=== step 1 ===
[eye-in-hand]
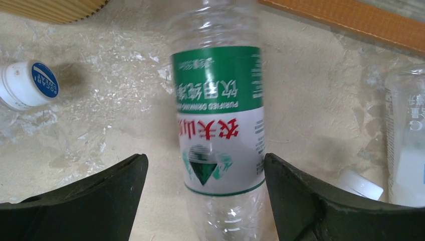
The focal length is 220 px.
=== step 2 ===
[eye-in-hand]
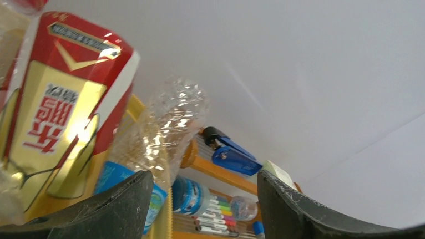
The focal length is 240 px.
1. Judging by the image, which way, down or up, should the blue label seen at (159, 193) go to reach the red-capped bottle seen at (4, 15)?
Up.
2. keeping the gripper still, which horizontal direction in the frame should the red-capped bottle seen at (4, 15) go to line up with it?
Right.
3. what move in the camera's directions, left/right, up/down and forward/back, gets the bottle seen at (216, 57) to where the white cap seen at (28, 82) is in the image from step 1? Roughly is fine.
12 cm to the left; 1 cm down; 1 cm forward.
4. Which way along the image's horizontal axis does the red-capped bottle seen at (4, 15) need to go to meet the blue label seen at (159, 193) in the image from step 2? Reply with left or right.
Right.
